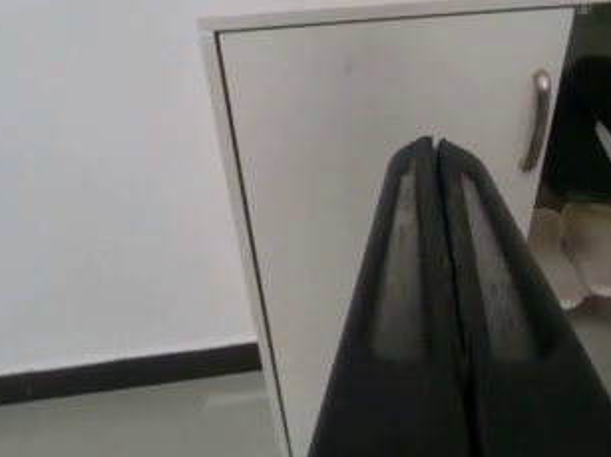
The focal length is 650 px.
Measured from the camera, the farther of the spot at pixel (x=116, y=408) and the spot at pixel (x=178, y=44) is the spot at pixel (x=116, y=408).
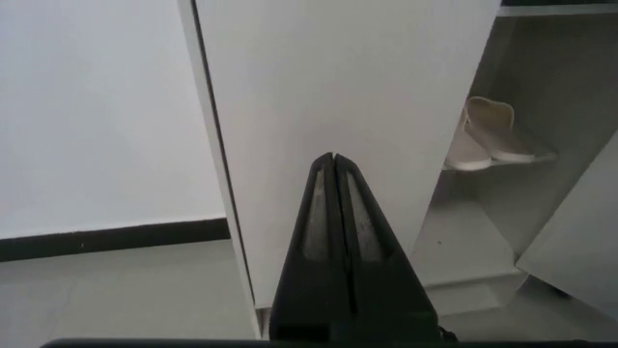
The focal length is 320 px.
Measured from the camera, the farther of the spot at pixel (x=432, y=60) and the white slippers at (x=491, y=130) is the white slippers at (x=491, y=130).
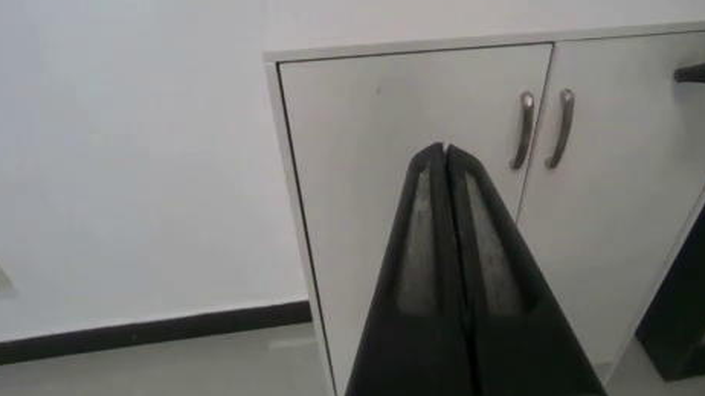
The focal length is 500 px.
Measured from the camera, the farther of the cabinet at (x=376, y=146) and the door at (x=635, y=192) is the door.
